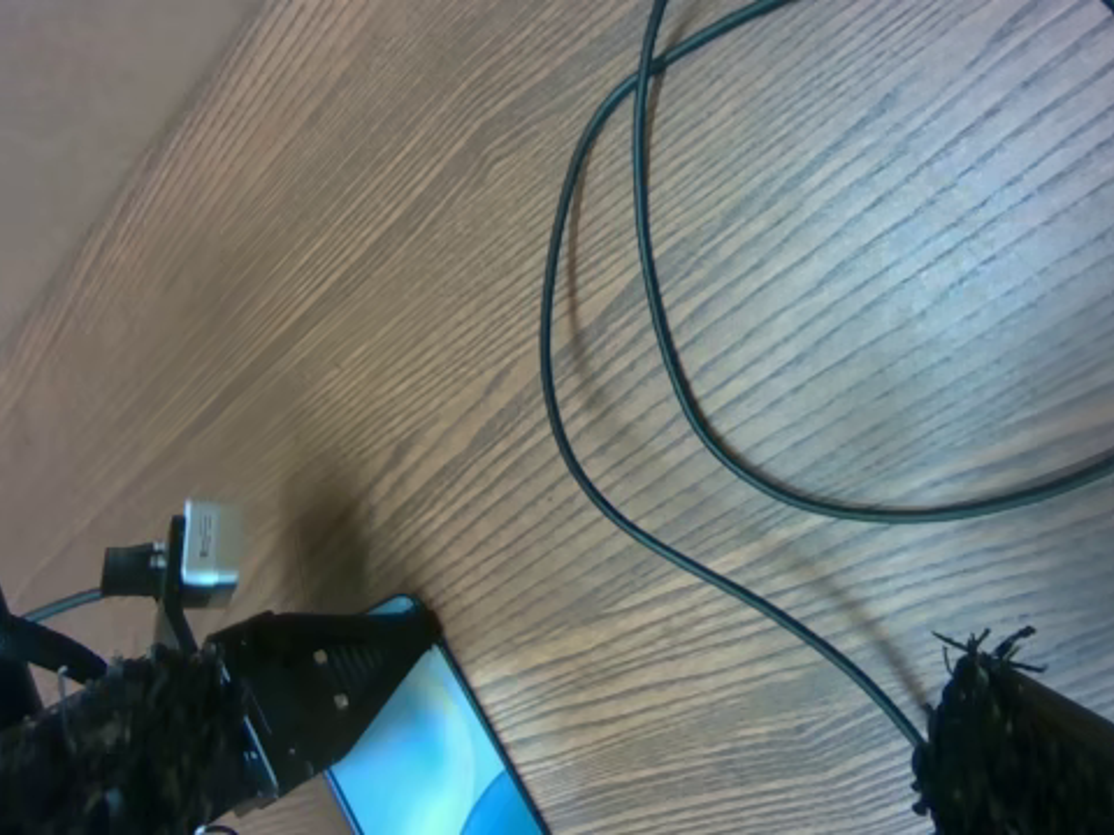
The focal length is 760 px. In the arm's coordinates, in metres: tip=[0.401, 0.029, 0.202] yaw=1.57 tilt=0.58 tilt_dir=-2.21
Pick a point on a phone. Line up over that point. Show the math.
Phone: pixel (423, 780)
Where the gripper would land: (852, 460)
Offset right in the image ≈ -0.198 m
Offset up in the image ≈ -0.179 m
Image right, in the arm's axes = (cos(yaw), sin(yaw)) = (cos(1.57), sin(1.57)) = (0.001, 1.000)
Image up, in the arm's axes = (-sin(yaw), cos(yaw)) = (-1.000, 0.001)
Move = offset right · image right + offset up · image up = -0.198 · (0.001, 1.000) + (-0.179) · (-1.000, 0.001) = (0.179, -0.198) m
New position = tip + move = (0.401, 0.029) + (0.179, -0.198) = (0.580, -0.169) m
Length of the move = √(0.179² + (-0.198)²) = 0.267 m
Lined up to begin with (within 0.02 m)? 0.267 ≥ 0.02, so no
